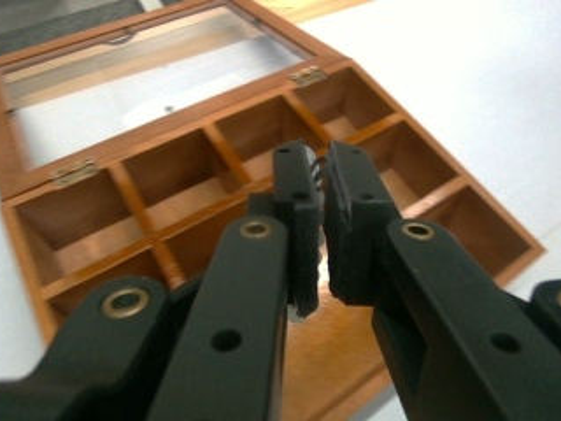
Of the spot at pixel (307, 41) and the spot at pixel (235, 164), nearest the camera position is the spot at pixel (235, 164).
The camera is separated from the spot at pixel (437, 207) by 0.24 meters.
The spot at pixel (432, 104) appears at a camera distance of 0.35 meters.
